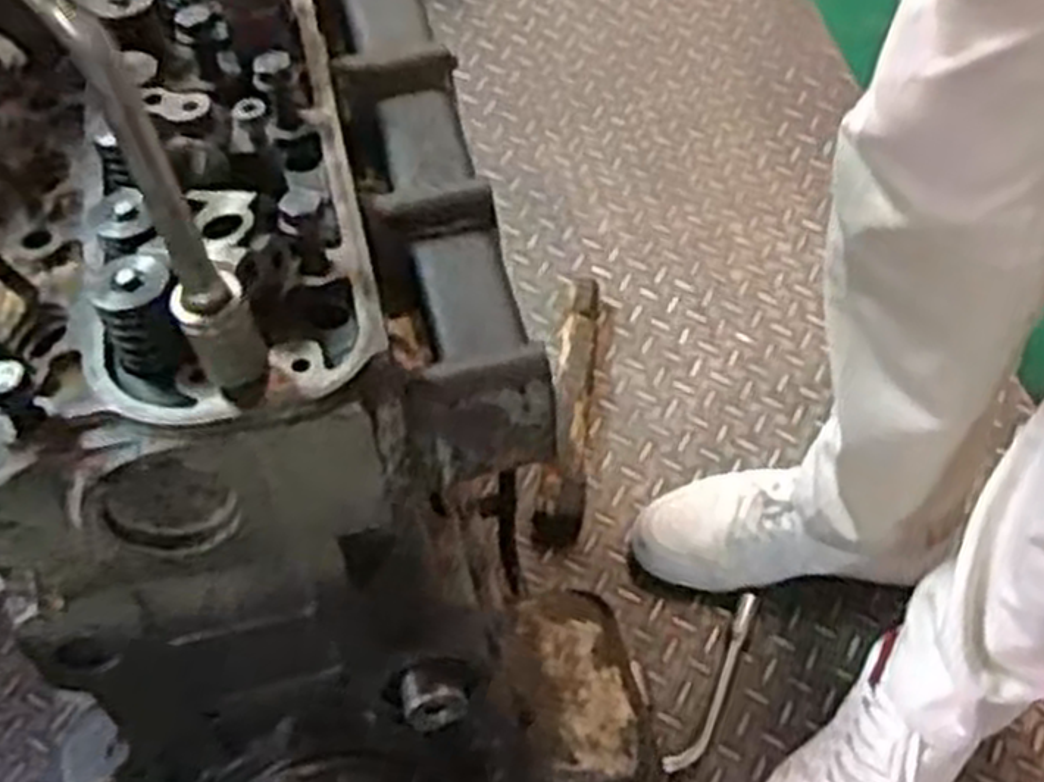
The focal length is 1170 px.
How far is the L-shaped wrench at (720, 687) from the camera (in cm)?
100.2
